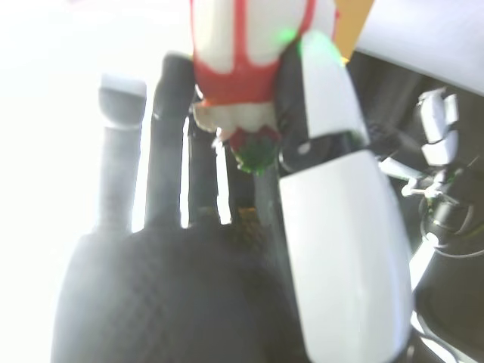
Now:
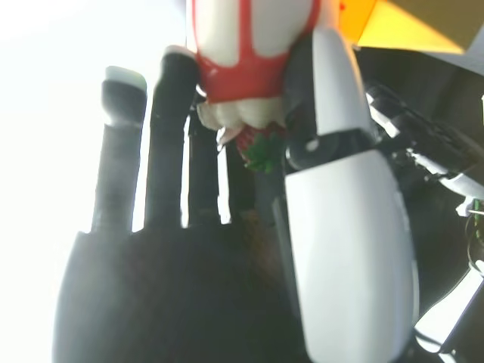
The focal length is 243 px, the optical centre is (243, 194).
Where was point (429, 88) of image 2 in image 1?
[402, 90]
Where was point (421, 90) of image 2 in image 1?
[396, 92]
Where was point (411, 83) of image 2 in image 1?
[387, 87]
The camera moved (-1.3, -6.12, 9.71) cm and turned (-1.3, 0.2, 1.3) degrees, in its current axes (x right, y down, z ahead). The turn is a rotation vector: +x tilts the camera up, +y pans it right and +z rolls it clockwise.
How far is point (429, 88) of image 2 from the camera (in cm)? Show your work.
Same point in image 1: (402, 90)
Lens distortion: too large to triangulate
Estimated depth ~ 58.7 cm
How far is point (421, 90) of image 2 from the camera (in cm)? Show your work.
Same point in image 1: (396, 92)
Lens distortion: too large to triangulate
Estimated depth ~ 60.1 cm
